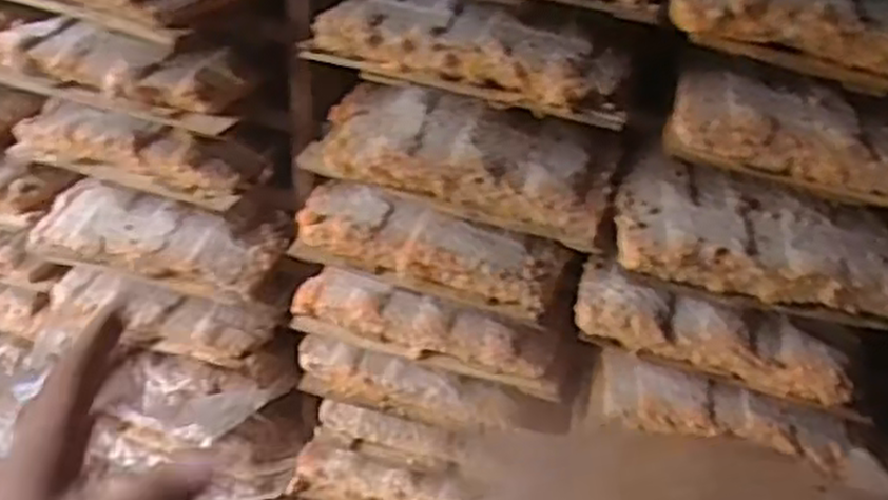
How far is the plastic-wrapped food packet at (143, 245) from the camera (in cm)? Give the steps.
Opposite edges: (40, 219), (280, 258)
Physical size ≈ 23.0 cm
Size in pixels = sqrt((280 - 40)^2 + (258 - 219)^2) = 243 px
Focal length ≈ 840 px
Depth = focal length * physical size / size in pixels = 840 * 23.0 / 243 = 79.5 cm
